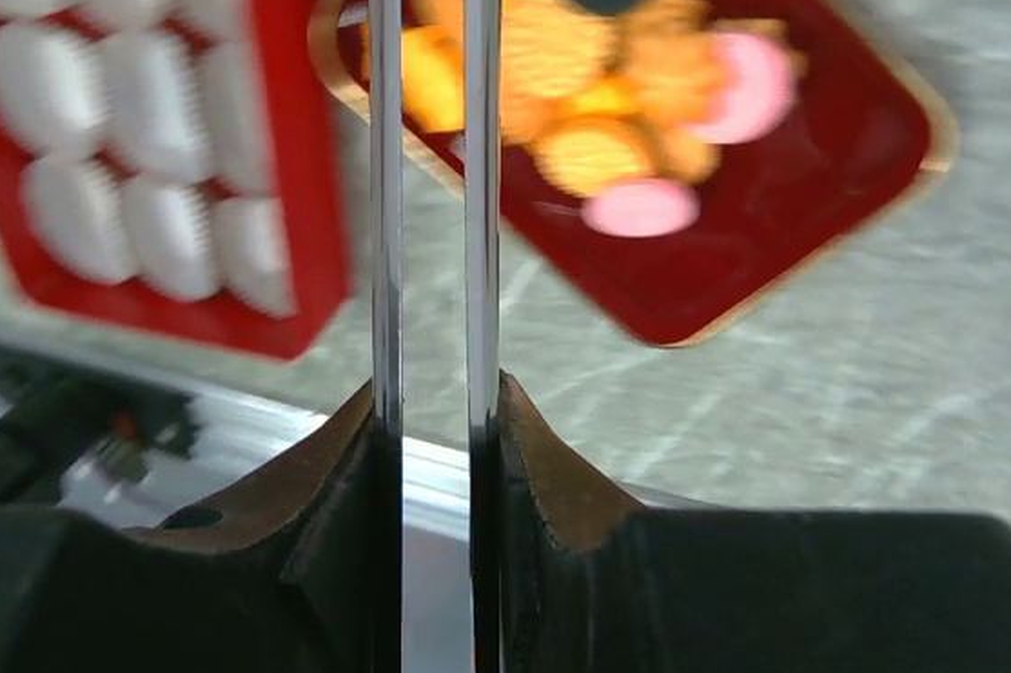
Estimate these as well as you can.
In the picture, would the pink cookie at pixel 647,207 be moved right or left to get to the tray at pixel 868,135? right
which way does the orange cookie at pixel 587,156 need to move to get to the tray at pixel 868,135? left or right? right
